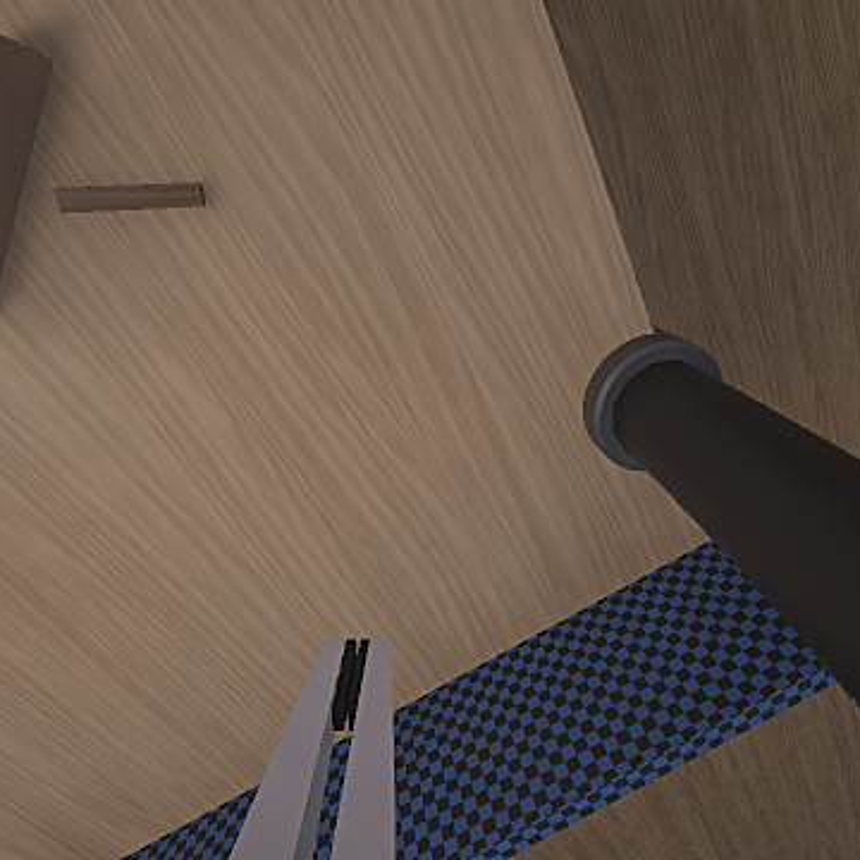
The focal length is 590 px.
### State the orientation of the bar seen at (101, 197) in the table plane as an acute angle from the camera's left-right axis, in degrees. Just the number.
3

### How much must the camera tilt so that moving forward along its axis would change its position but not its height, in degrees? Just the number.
65

